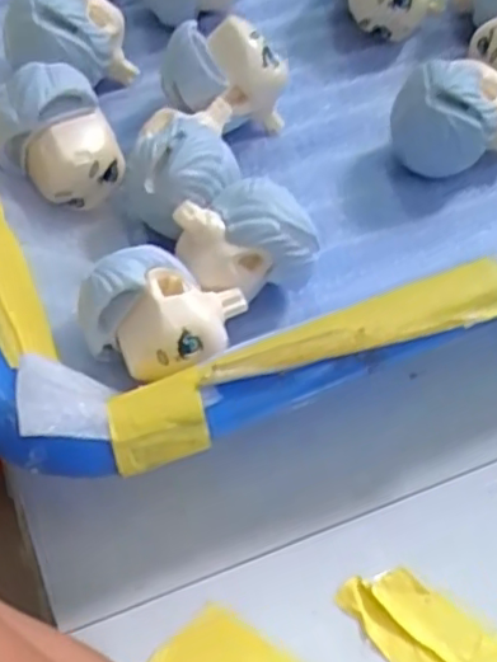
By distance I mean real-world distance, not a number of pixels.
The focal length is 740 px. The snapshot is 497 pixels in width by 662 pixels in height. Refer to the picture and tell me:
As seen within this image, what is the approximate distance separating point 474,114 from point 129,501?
108mm

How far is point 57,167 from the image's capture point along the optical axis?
15.3 cm

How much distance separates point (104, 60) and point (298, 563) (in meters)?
0.12

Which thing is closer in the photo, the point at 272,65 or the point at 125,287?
the point at 125,287

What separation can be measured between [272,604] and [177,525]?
0.02m

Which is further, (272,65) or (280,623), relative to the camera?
(272,65)

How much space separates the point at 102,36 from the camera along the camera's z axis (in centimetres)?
18.3

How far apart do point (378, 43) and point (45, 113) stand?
0.09m

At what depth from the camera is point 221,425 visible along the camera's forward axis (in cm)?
12.2

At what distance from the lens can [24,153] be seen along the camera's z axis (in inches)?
6.23

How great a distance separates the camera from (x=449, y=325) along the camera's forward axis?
125mm

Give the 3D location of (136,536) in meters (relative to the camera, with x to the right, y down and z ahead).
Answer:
(-0.020, 0.037, 0.128)

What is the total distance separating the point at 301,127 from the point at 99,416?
10.0cm

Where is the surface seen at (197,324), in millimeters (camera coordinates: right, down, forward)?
(-9, -1, 135)

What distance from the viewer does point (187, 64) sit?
16.8cm

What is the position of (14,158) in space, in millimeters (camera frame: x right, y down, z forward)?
(-48, -35, 161)

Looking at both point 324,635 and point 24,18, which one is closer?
point 324,635

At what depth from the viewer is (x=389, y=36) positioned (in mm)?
198

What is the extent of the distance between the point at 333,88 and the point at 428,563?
12.0 centimetres

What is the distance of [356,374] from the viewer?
0.13 m

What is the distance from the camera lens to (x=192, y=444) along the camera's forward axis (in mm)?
119
